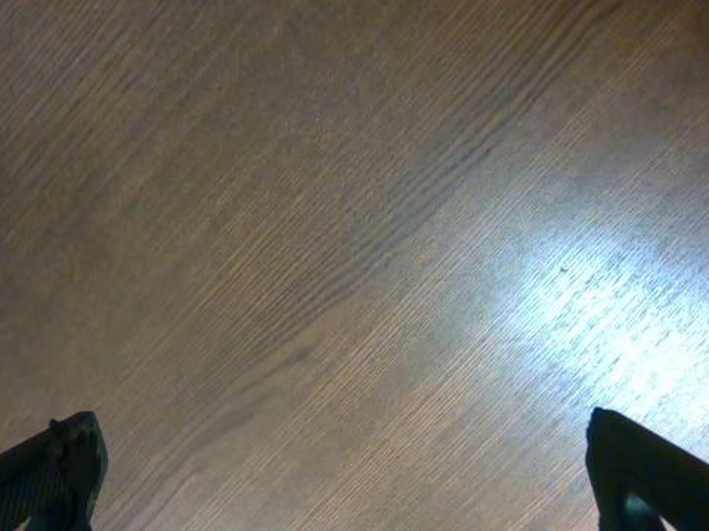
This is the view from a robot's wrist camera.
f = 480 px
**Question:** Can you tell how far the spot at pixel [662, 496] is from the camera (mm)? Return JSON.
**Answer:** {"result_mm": 75}

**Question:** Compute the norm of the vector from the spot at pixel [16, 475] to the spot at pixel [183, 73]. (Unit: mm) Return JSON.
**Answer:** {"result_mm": 232}

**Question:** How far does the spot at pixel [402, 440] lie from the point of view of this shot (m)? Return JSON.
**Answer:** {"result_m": 0.298}

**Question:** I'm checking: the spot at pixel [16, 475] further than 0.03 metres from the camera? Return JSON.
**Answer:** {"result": true}

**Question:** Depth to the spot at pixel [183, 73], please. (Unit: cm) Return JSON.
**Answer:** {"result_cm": 25.2}

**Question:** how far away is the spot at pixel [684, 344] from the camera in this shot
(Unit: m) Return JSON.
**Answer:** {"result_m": 0.312}

